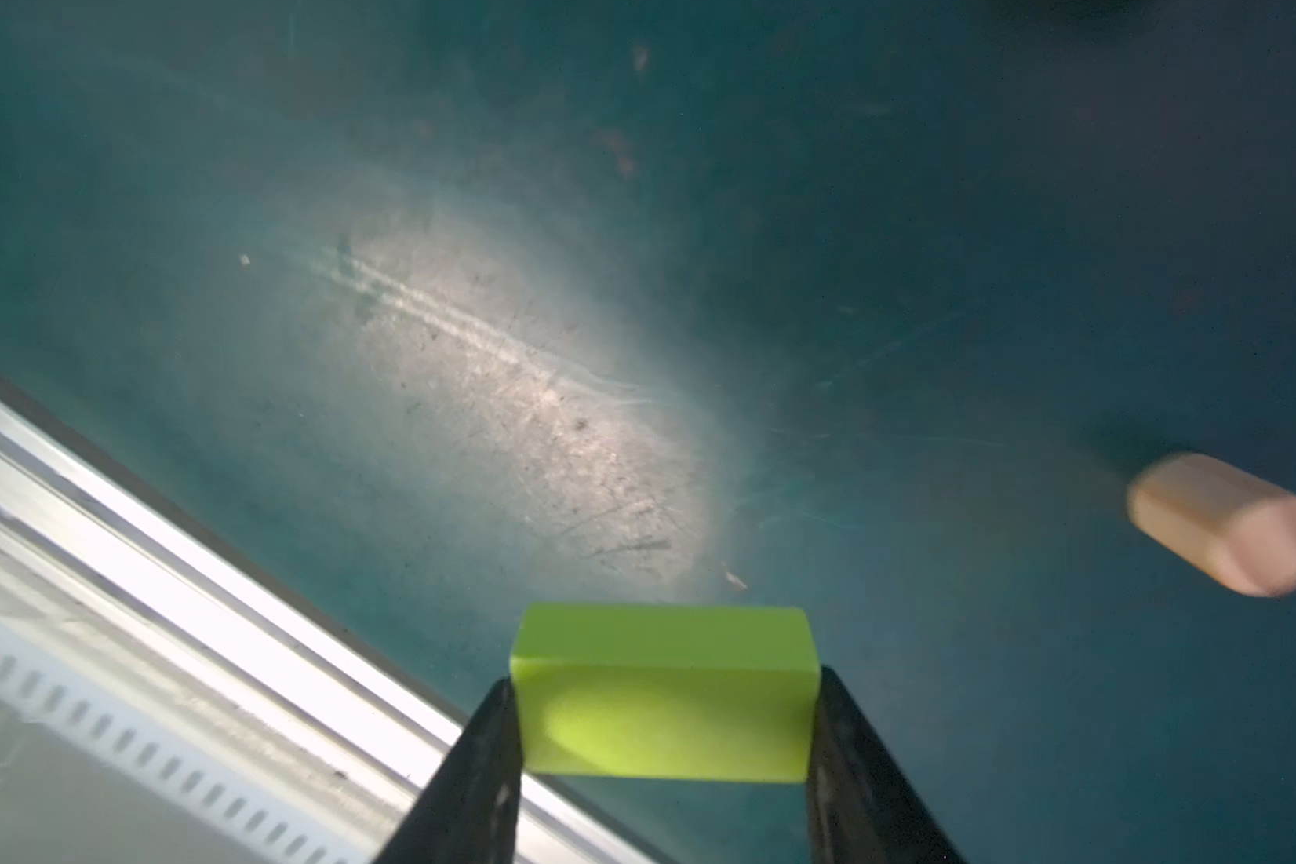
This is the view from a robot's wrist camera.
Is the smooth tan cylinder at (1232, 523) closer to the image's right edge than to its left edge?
yes
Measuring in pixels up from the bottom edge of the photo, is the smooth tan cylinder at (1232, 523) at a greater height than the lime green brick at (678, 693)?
yes
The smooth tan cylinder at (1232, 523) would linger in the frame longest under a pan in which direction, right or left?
right
